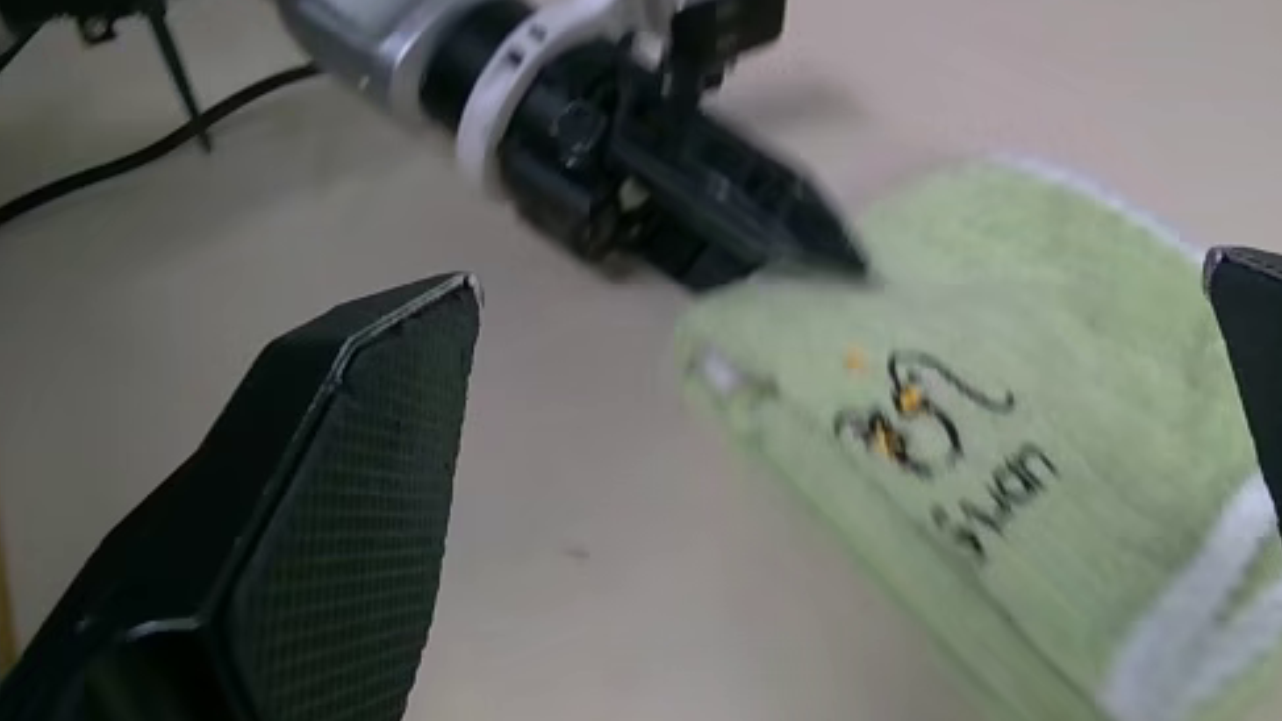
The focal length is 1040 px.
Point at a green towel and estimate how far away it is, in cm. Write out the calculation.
Location: (1006, 414)
Opposite edges: (864, 241), (1271, 671)
Apparent size = sqrt((1271 - 864)^2 + (671 - 241)^2) = 592 px
Real size: about 16.7 cm
Distance from the camera = focal length * real size / apparent size = 1040 * 16.7 / 592 = 29.3 cm
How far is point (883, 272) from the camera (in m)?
0.334
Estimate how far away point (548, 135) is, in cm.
29.1
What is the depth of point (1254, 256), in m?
0.096
